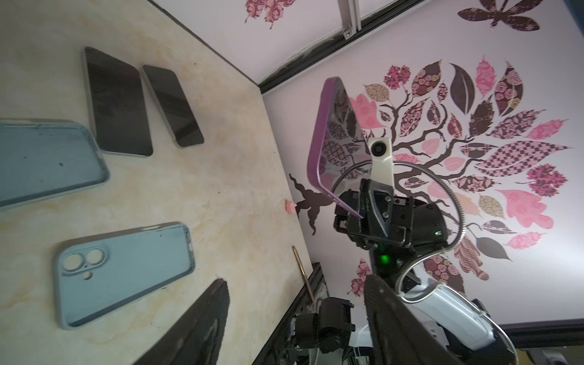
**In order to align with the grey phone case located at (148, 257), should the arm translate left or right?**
left

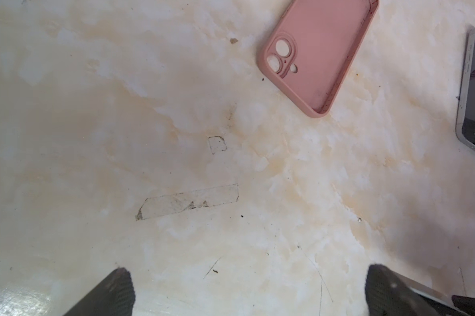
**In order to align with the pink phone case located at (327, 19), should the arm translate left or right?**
right

